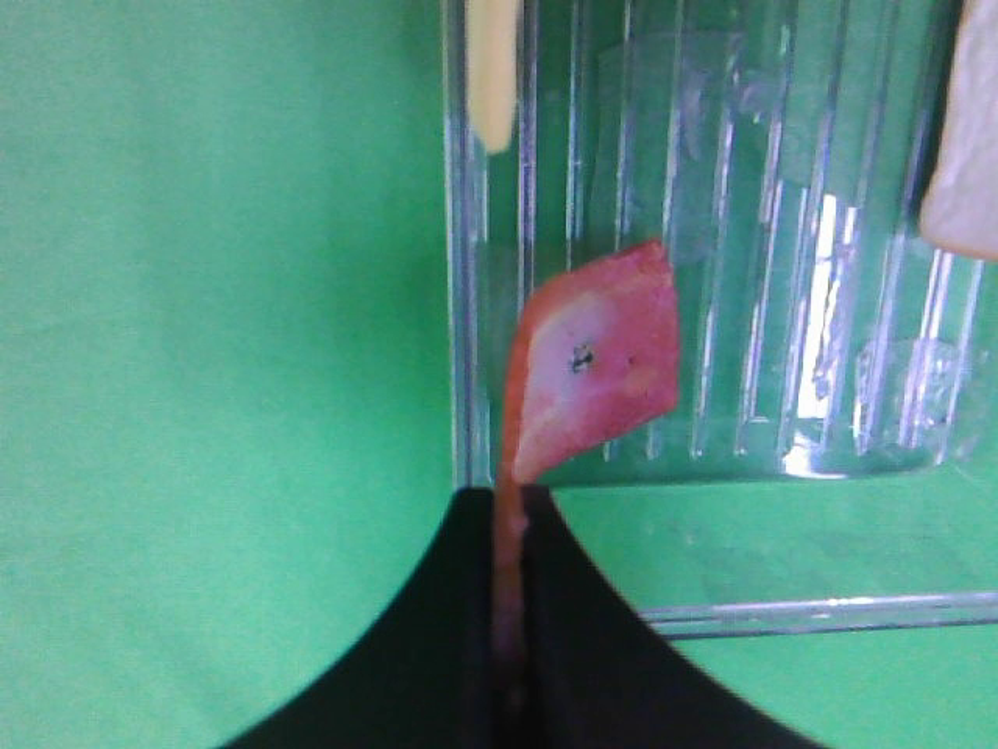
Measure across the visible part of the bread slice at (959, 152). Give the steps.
Actual span ≈ 4.5 cm
Edges: (959, 31), (959, 252)
Span in the image = 252 − 31 = 221 px
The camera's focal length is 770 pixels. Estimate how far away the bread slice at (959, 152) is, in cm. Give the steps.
Depth = focal length × actual span / span in the image = 770 × 4.5 / 221 = 15.7 cm
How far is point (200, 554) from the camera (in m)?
0.195
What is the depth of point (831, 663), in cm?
22.1
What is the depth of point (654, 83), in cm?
16.6
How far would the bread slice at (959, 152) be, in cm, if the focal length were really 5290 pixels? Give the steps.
Depth = focal length × actual span / span in the image = 5290 × 4.5 / 221 = 107.7 cm
